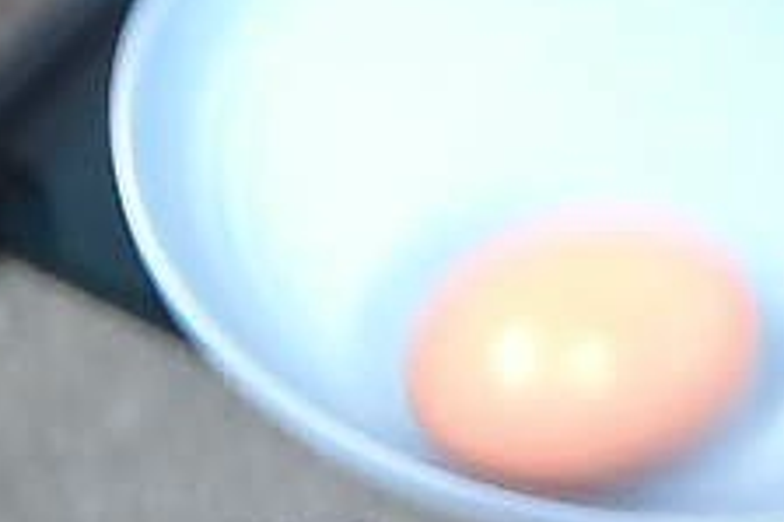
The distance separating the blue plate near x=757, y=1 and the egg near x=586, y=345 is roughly 13 cm.
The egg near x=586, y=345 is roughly 5 cm across.
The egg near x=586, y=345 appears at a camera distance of 24 cm.
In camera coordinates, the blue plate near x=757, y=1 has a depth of 34 cm.
